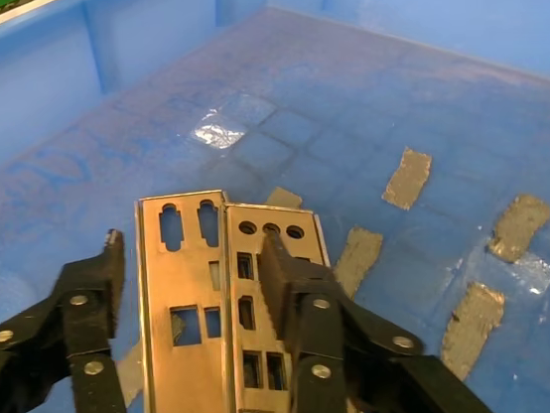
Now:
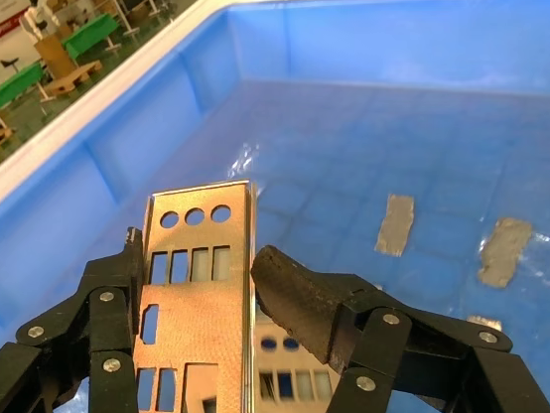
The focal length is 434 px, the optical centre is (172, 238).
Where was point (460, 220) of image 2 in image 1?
[477, 188]
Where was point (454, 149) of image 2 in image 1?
[481, 120]
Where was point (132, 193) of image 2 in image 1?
[122, 88]
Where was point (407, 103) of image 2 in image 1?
[440, 67]
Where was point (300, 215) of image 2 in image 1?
[305, 149]
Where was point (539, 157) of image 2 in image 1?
out of view
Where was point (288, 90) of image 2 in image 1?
[315, 27]
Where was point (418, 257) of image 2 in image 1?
[426, 215]
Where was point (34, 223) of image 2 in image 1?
[2, 81]
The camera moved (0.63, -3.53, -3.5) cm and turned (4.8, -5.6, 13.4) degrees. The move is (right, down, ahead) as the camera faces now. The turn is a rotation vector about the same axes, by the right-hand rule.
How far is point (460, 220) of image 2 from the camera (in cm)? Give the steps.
Match in image 1: (477, 188)
Lens distortion: small
Without the rotation = (477, 188) rotated by (-4.8, 5.6, -13.4) degrees = (523, 143)
Disparity in y = 143 - 220 = -77 px
Pixels from centre = 143 - 238 = -95 px
Depth = (focal length * move down - pixels from centre * move ahead) / disparity = (434 * (-3.53) - (-95) * (-3.5)) / (-77) = (-1532.02 - 332.5) / (-77) = -1864.52 / (-77) = 24.2 cm
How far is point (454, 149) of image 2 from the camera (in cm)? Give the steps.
Match in image 1: (481, 120)
Lens distortion: small
Without the rotation = (481, 120) rotated by (-4.8, 5.6, -13.4) degrees = (505, 75)
Disparity in y = 75 - 149 = -74 px
Pixels from centre = 75 - 238 = -163 px
Depth = (focal length * move down - pixels from centre * move ahead) / disparity = (434 * (-3.53) - (-163) * (-3.5)) / (-74) = (-1532.02 - 570.5) / (-74) = -2102.52 / (-74) = 28.4 cm
